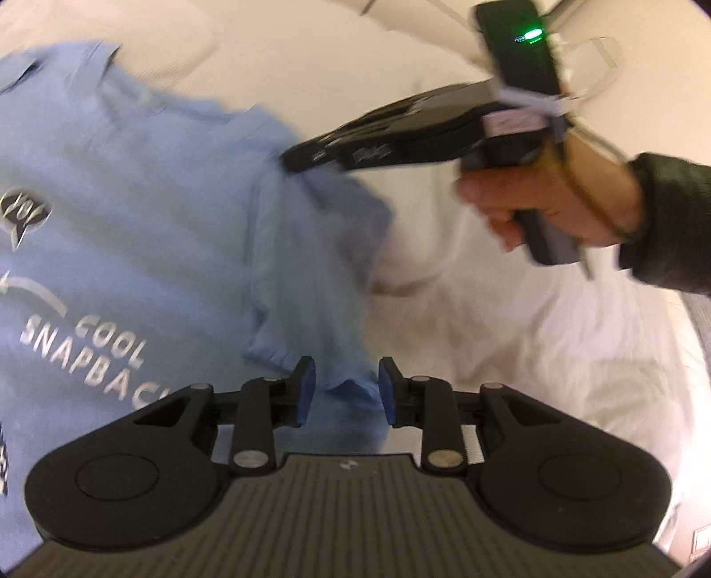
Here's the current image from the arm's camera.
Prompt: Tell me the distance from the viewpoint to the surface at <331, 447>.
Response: About 16.1 cm

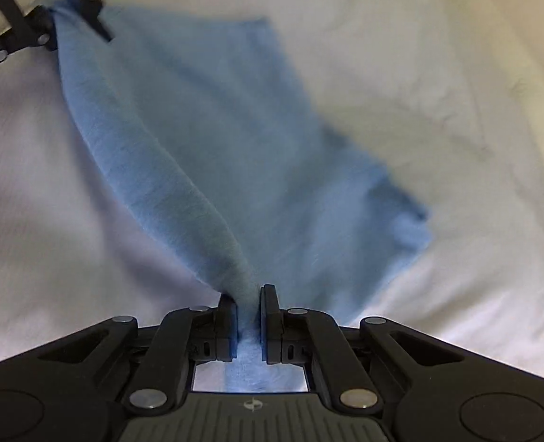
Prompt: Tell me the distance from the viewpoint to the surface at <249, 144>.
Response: About 23.6 cm

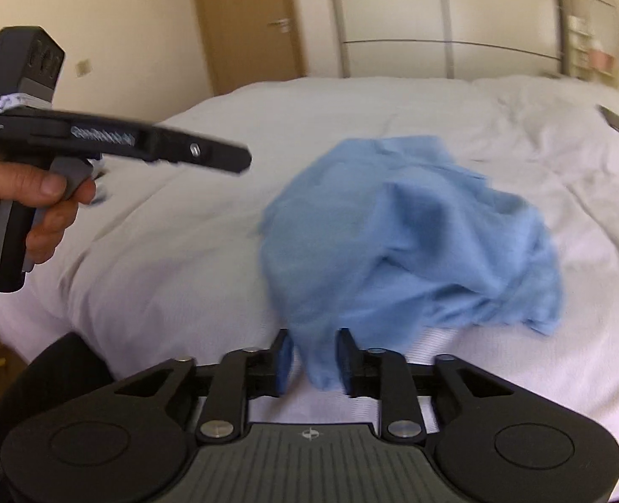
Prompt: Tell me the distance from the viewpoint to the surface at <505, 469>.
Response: About 3.9 cm

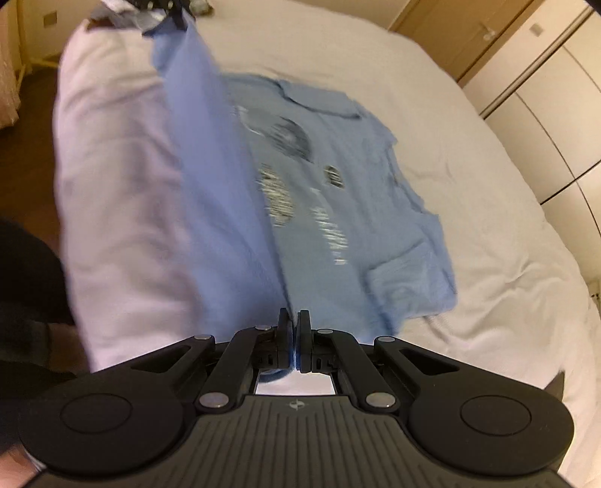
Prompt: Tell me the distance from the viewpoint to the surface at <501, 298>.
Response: About 45.3 cm

